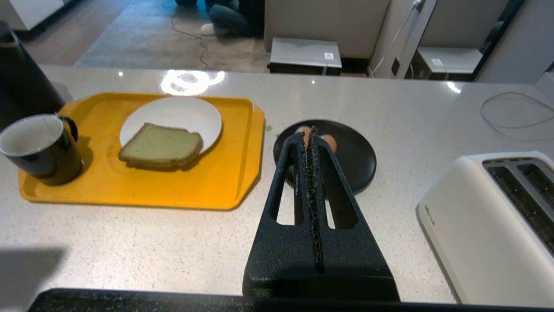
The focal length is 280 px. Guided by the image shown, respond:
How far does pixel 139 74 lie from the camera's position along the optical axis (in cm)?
73.9

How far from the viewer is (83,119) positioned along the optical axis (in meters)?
0.613

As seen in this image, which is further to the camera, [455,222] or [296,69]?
[296,69]

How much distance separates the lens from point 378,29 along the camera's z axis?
6.882ft

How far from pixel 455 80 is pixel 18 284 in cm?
246.8

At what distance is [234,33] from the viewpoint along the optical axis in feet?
8.565

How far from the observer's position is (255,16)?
249.7cm

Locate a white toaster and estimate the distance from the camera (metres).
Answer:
[484,225], 0.343 metres

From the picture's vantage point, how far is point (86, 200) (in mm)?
479

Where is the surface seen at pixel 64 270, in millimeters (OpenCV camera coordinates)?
(-321, 169, 409)

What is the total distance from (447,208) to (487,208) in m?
0.068

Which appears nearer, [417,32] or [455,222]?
[455,222]

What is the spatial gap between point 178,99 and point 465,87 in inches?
30.64

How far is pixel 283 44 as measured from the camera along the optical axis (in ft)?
6.635

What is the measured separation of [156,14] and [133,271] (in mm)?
3083

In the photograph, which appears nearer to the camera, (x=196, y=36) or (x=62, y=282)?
(x=62, y=282)

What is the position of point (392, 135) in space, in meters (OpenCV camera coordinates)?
(0.261, -0.049, 0.633)

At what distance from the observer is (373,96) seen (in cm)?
72.7
